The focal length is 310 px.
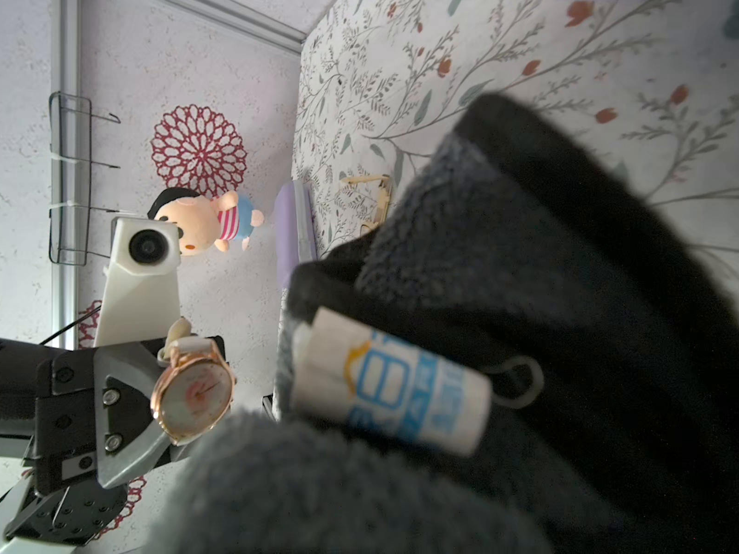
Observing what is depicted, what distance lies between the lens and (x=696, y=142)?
0.504ft

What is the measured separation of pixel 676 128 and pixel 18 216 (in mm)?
757

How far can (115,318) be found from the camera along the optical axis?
17.3 cm

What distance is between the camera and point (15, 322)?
456 mm

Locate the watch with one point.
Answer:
(193,400)

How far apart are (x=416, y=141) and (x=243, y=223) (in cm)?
37.4

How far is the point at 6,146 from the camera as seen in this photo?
416 mm

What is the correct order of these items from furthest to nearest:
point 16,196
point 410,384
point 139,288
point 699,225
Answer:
point 16,196
point 139,288
point 699,225
point 410,384

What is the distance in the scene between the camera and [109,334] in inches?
6.74

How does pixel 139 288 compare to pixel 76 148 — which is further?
pixel 76 148

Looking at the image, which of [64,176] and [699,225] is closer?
[699,225]

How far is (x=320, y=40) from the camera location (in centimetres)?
50.2

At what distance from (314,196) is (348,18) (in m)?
0.234

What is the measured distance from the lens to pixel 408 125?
1.036 feet

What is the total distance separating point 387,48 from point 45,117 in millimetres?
541

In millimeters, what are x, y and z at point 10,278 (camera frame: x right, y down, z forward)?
(-583, 3, 444)

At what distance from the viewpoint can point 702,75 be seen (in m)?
0.152

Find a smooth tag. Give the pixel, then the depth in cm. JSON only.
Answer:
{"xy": [388, 383], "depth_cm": 6.0}

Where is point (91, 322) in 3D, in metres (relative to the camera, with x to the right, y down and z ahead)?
(-0.507, 0.077, 0.515)
